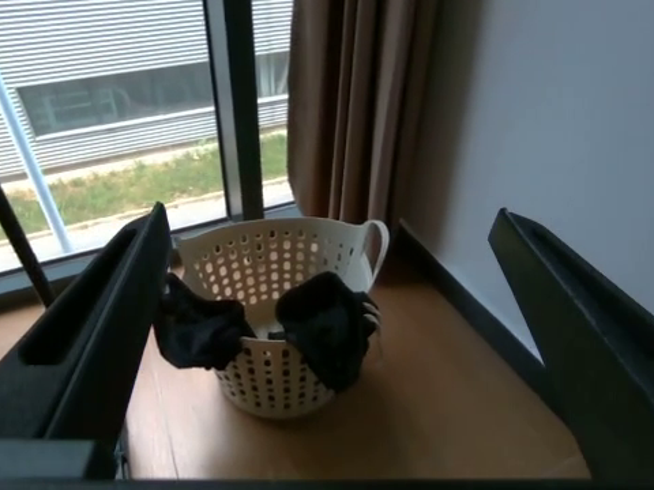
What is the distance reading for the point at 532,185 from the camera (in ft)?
3.320

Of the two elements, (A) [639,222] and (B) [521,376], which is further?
(B) [521,376]

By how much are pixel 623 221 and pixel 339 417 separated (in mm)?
795

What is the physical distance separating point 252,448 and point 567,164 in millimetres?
973

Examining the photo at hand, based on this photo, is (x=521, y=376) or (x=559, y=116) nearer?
(x=559, y=116)

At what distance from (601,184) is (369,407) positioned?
76.5 centimetres

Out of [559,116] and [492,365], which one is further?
[492,365]

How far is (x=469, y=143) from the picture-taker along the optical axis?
1113 millimetres

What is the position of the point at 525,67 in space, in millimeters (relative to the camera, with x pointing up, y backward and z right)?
(356, -904, 396)

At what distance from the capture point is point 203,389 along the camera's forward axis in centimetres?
122.5

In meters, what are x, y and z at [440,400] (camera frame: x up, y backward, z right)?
(-0.433, -1.241, 0.314)

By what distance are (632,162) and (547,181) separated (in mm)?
184

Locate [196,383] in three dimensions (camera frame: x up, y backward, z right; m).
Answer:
(-0.394, -1.232, -0.371)

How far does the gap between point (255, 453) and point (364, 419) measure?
29.7cm

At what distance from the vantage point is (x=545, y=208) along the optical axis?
1004mm

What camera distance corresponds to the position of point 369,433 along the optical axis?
1.151m

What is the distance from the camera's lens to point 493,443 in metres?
1.155

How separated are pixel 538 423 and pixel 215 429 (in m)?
0.855

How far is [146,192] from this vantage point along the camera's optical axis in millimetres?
1435

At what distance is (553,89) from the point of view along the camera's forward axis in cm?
86.7

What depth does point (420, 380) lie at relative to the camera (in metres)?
1.282
